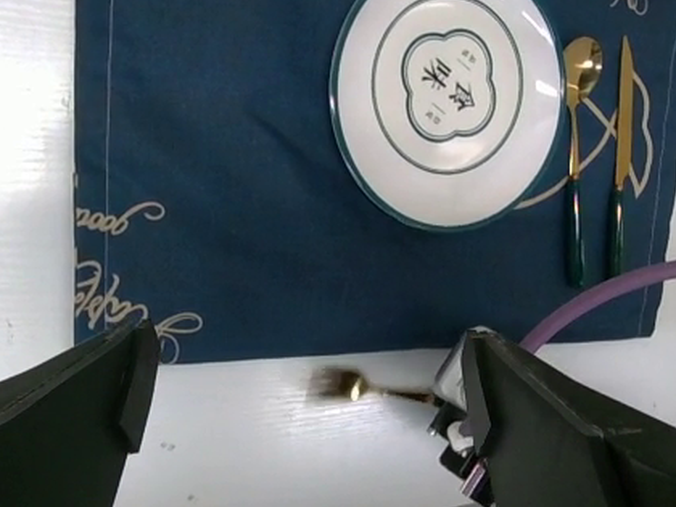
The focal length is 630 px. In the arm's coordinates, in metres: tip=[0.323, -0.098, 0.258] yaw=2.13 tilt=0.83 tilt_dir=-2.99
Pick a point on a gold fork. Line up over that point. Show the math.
Gold fork: pixel (358, 388)
Going straight down, the gripper lands at: (160, 244)
Offset right in the image ≈ 0.134 m
Offset up in the image ≈ -0.106 m
Image right, in the arm's axes = (cos(yaw), sin(yaw)) = (cos(2.13), sin(2.13)) = (-0.531, 0.848)
Image up, in the arm's axes = (-sin(yaw), cos(yaw)) = (-0.848, -0.531)
Move = offset right · image right + offset up · image up = 0.134 · (-0.531, 0.848) + (-0.106) · (-0.848, -0.531) = (0.019, 0.170) m
Target = tip + move = (0.323, -0.098) + (0.019, 0.170) = (0.342, 0.072) m
Length of the move = √(0.019² + 0.170²) = 0.171 m
Lined up already (within 0.02 m)? 0.171 ≥ 0.02, so no
